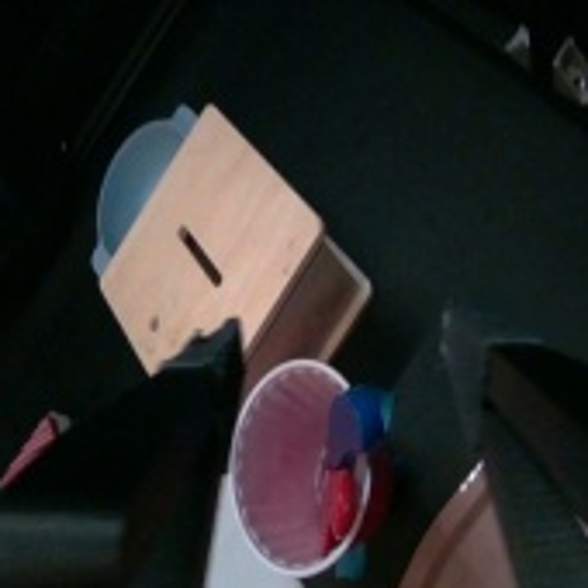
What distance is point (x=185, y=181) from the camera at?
Point (x=185, y=181) sits about 45.7 cm away.
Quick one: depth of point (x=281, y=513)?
Around 40.1 cm.
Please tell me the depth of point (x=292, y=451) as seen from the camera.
42.3 cm, roughly.
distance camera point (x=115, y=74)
Approximately 71.1 cm.
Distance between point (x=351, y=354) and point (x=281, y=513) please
Roughly 12.0 cm.
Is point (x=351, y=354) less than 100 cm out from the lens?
Yes.
